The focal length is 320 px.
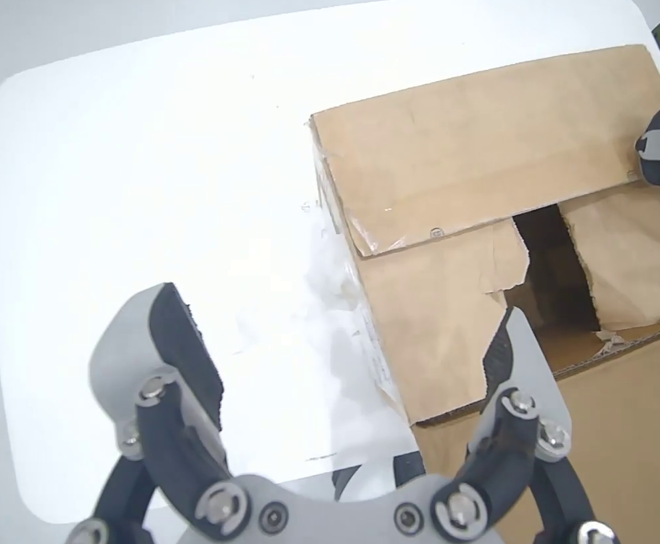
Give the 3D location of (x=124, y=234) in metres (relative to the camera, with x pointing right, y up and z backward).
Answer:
(-0.251, 0.045, -0.395)

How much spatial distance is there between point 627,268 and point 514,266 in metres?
0.093

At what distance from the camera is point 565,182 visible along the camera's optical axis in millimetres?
230

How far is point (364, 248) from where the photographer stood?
219mm

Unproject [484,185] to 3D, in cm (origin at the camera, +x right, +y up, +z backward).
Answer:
(11.2, 6.3, -22.9)

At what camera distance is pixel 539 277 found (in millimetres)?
375

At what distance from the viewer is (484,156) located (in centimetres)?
23.4

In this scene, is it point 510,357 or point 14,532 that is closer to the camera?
point 510,357

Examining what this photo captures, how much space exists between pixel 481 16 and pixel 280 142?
0.347 m

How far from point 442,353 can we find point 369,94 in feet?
1.193

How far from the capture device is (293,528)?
0.180ft

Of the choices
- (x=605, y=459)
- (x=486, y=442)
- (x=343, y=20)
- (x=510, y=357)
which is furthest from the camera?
(x=343, y=20)

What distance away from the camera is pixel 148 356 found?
0.274 feet

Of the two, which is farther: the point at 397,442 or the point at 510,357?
the point at 397,442

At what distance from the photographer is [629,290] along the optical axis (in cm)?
21.9

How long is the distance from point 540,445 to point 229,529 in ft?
0.249

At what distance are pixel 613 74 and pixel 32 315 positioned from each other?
65.1 centimetres

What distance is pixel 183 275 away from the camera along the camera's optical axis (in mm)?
387

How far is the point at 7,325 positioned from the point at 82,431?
6.27 inches

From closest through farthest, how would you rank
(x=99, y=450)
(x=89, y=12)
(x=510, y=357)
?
(x=510, y=357), (x=99, y=450), (x=89, y=12)

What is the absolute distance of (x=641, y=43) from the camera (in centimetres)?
44.4

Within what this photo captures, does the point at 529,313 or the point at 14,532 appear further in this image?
the point at 14,532

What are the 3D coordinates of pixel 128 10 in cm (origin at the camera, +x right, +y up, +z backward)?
(-37.9, 49.1, -60.1)
